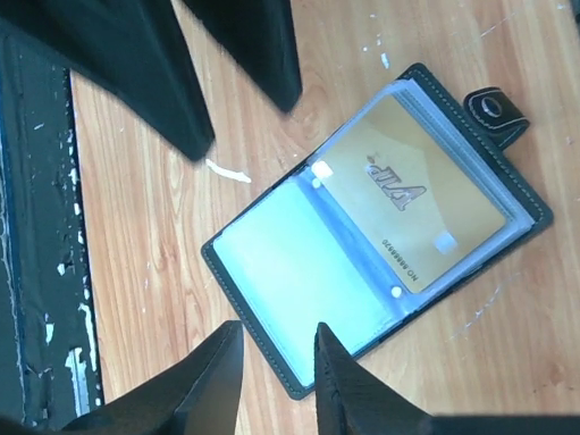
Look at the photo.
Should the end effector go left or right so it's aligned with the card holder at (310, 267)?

I'd say right.

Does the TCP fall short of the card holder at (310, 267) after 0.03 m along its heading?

Yes

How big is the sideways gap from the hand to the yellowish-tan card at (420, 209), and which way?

That's 6.6 cm right.

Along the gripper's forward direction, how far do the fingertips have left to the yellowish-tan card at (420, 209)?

9.1 cm from the fingertips.

